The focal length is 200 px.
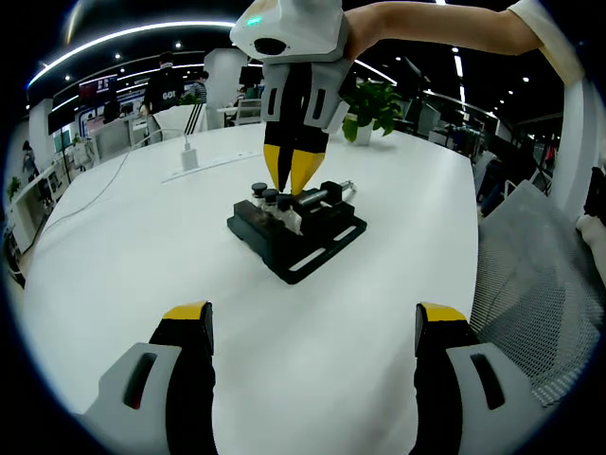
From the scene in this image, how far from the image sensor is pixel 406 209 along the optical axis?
0.346 meters

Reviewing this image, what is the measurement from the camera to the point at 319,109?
14.2 centimetres

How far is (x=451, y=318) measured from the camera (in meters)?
0.073

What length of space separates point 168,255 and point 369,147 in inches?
31.11

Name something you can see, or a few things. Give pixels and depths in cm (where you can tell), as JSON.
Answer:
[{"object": "white plug block", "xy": [188, 154], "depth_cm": 39.1}, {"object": "grey mesh chair", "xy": [541, 275]}, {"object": "black vise", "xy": [312, 237], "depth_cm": 23.4}]

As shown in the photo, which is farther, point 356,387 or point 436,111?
point 436,111

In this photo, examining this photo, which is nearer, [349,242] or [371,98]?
[349,242]

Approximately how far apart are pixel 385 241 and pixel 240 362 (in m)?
0.228

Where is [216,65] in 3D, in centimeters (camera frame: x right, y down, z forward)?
(-250.5, -409.2, 368.3)

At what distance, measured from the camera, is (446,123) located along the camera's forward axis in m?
3.571

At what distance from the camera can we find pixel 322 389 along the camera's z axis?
0.108 meters

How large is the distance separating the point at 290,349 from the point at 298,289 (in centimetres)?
6.3

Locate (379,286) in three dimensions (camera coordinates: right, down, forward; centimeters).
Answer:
(7.3, 7.0, 19.7)

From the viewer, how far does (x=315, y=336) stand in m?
0.147

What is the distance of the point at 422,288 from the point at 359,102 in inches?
27.79

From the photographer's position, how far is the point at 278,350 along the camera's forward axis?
134mm

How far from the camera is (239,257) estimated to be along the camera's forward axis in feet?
0.703

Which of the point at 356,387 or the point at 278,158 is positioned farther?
the point at 278,158
